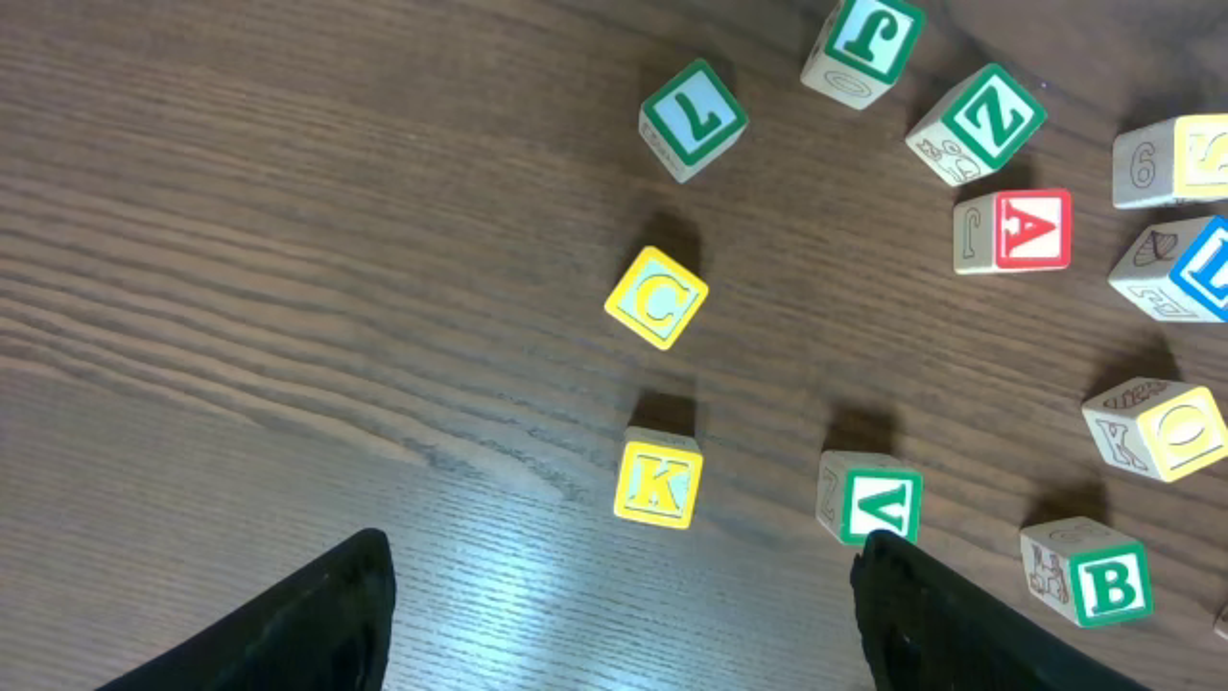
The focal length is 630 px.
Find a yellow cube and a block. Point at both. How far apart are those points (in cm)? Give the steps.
Yellow cube: at (655, 300), depth ≈ 23.4 cm
Block: at (987, 116), depth ≈ 23.0 cm
Offset across the image ≈ 14.1 cm
Depth offset = 23.4 - 23.0 = 0.4 cm
Straight-line distance = sqrt(offset across the image^2 + depth offset^2) = sqrt(14.1^2 + 0.4^2) = 14.1 cm
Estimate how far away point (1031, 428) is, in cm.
26.7
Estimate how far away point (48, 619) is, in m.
0.27
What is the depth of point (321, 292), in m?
0.27
